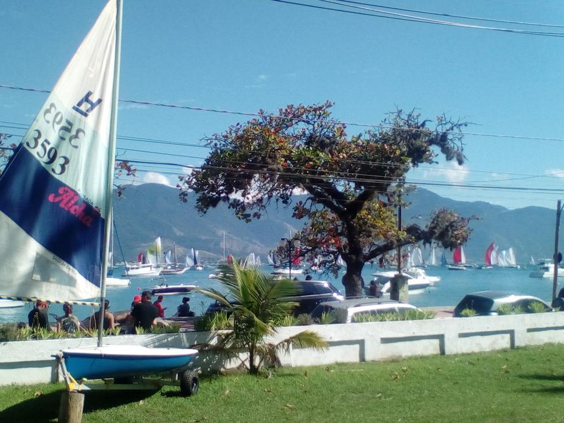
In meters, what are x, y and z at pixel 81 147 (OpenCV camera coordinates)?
(-2.78, -0.89, 8.84)

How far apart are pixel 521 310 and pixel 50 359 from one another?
12.2 metres

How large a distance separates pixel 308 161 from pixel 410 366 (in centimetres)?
1001

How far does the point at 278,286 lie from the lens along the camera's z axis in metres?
11.9

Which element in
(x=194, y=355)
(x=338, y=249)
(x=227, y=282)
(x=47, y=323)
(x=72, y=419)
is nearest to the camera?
(x=72, y=419)

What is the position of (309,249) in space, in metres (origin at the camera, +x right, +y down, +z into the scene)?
(1.06, 1.44, 24.70)

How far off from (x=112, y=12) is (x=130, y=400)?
5.70 meters

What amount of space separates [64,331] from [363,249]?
14478 mm

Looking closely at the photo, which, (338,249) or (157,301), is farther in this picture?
(338,249)

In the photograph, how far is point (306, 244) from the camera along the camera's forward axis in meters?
24.5

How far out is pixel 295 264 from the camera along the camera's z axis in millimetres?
25556

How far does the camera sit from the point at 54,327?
15694 millimetres

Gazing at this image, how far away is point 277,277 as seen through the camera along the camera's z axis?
1226 centimetres

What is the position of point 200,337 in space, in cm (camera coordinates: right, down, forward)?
(-150, 230, 1176)

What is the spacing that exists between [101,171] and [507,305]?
476 inches

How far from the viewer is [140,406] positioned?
9.29m

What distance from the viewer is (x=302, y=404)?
31.6ft

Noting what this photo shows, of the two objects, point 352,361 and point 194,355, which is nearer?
point 194,355

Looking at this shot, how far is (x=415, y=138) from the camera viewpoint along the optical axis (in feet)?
78.1

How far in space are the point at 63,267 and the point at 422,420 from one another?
523cm

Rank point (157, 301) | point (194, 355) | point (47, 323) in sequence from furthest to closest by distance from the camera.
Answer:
point (157, 301)
point (47, 323)
point (194, 355)

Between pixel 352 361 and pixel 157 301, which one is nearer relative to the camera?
pixel 352 361

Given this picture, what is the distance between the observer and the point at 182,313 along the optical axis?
76.5ft
